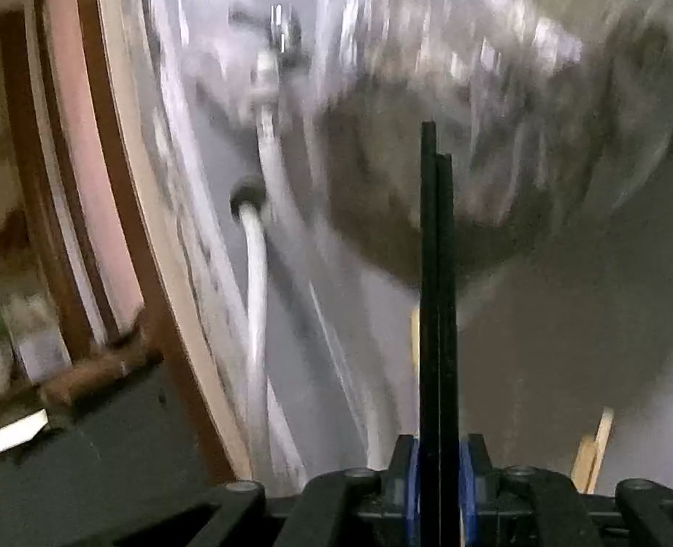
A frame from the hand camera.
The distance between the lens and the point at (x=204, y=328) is 23 in.
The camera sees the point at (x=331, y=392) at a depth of 25 in.
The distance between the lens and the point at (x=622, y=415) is 15 in.
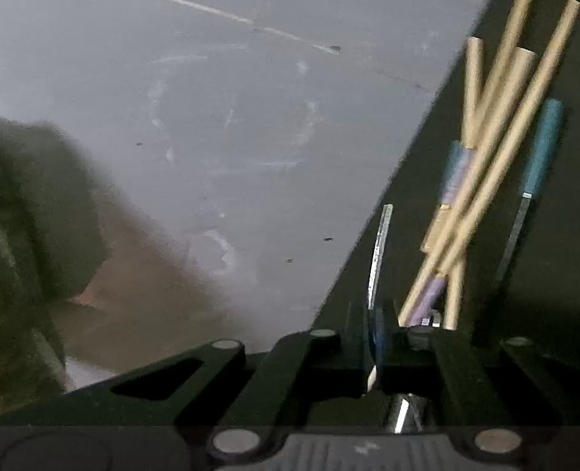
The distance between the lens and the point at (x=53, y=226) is 15 in.
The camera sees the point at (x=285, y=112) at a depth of 13 in.
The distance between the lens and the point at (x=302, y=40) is 11 in.
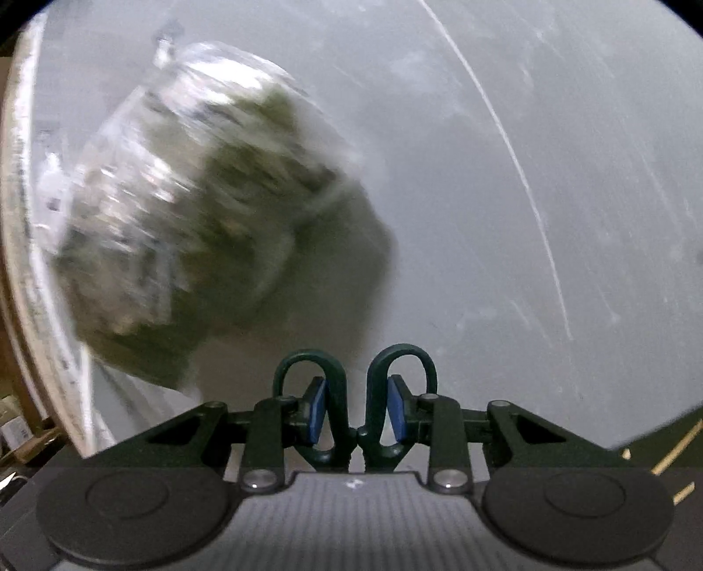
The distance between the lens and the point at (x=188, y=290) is 7 in.
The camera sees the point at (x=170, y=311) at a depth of 7 in.
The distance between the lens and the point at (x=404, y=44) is 8 in.
